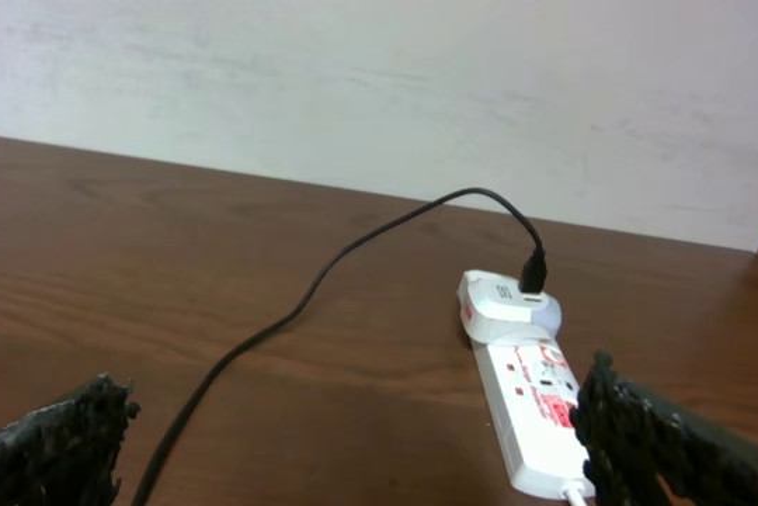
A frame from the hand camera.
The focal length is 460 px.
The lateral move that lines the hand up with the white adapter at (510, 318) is 0.12 m right.
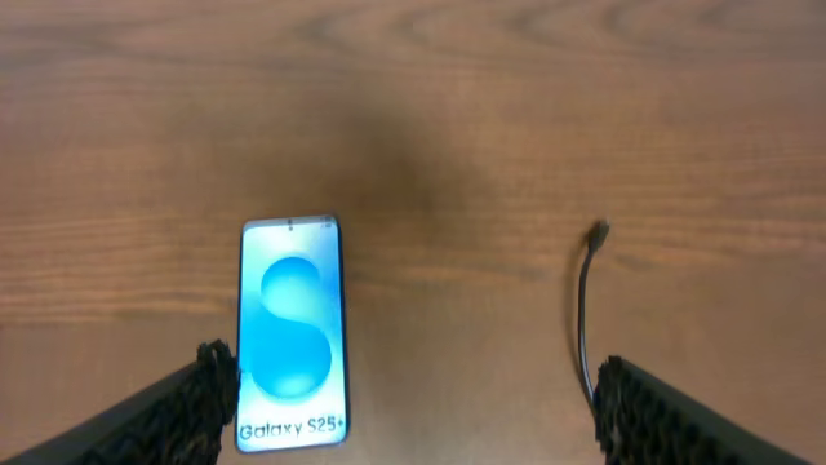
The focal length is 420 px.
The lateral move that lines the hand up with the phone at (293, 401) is 0.08 m left.
